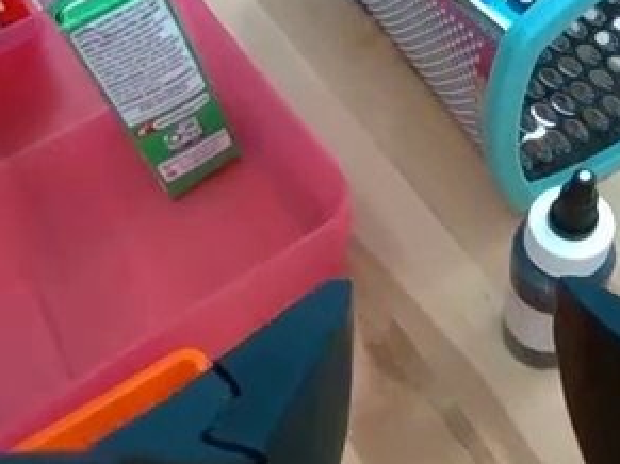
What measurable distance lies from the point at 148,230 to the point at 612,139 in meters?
0.230

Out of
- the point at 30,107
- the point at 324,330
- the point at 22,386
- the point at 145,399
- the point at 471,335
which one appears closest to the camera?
the point at 324,330

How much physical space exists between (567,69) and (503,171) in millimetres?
107

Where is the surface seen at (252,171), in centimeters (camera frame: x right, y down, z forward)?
(-2.8, -3.1, 35.6)

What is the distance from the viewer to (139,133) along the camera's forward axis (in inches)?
12.17

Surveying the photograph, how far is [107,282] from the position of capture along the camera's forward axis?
1.120 ft

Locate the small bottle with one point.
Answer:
[557, 262]

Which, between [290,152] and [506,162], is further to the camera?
[290,152]

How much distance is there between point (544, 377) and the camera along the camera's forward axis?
0.918 feet

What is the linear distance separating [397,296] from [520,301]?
0.254 ft

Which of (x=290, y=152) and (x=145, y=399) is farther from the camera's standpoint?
(x=290, y=152)

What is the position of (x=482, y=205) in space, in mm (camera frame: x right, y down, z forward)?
(83, -13, 324)

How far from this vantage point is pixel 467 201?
1.072ft

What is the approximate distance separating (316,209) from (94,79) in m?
0.113

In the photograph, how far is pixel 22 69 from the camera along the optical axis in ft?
1.168

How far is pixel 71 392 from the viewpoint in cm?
25.1

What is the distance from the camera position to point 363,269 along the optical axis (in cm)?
32.0

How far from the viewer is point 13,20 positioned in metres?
0.364
